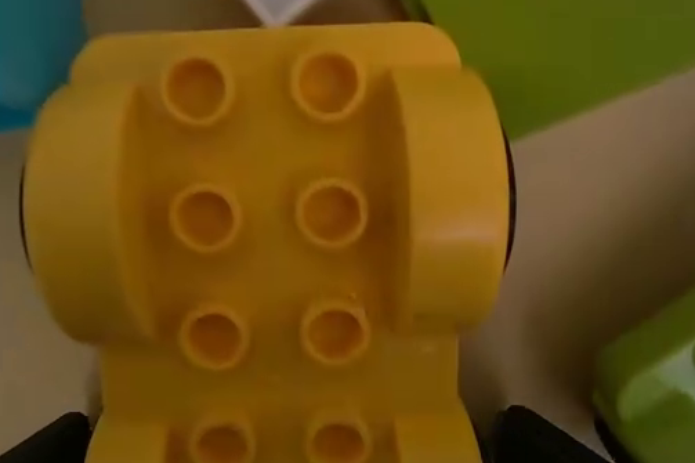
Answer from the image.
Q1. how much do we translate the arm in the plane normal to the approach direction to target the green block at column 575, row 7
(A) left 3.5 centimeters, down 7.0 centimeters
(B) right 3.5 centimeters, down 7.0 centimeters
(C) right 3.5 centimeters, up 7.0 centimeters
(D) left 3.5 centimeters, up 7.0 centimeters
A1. C

